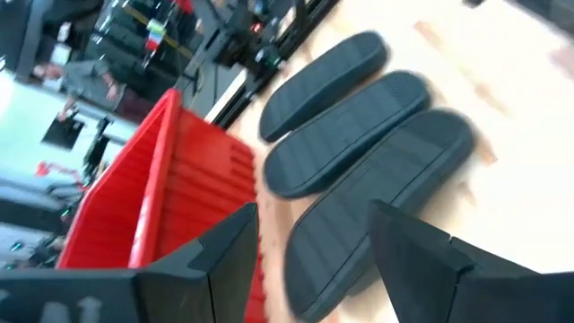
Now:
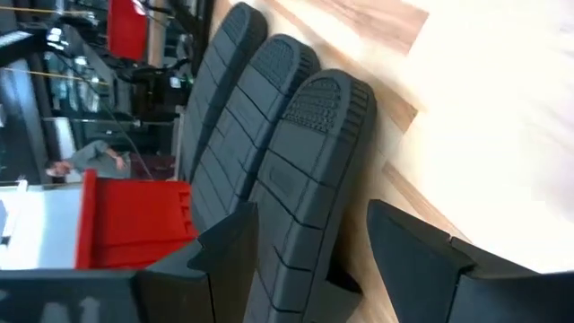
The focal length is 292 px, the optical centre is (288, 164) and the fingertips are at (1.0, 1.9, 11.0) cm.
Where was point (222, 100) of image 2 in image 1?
[327, 102]
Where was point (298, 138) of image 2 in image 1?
[398, 159]
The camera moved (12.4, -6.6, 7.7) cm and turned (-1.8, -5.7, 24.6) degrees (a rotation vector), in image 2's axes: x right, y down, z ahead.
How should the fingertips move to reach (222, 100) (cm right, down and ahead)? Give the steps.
In image 1: (327, 102)
Lens distortion: small
With the camera's turn undone = (327, 102) rotated by (1.8, 5.7, -24.6) degrees = (324, 75)
Disparity in x = 324 − 222 = 102 px
Pixels from centre = 324 − 288 = 36 px
Depth = (focal length × move right − pixels from centre × move ahead) ÷ disparity = (292 × 12.4 − 36 × 7.7) ÷ 102 = (3620.8 − 277.2) ÷ 102 = 3343.6 ÷ 102 = 32.8 cm
Right of the camera = (x − centre x) × depth ÷ focal length = (222 − 288) × 32.8 ÷ 292 = -7.4 cm
Down from the camera = (y − centre y) × depth ÷ focal length = (100 − 164) × 32.8 ÷ 292 = -7.2 cm
From the fingertips = (right, down, depth) − fingertips = (-7.4, -7.2, 32.8) − (1.0, 1.9, 11.0) = (-8.4, -9.1, 21.8) cm
If I closed now, would that point be between the fingertips? no
